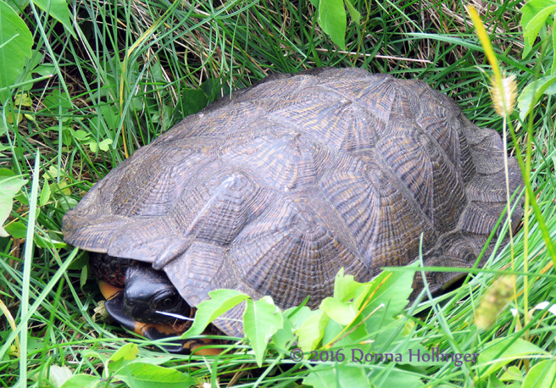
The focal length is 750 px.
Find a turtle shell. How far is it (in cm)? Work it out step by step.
Position in the image: (302, 189)
Edges: (62, 224), (514, 162)
Span in pixels = √((514 − 62)² + (224 − 162)²) = 456 px
Physical span ≈ 19.2 cm
Distance from the camera = focal length × physical span / span in pixels = 750 × 19.2 / 456 = 31.6 cm
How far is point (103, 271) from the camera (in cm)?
31.7
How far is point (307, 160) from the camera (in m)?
0.311
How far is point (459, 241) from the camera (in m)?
0.339
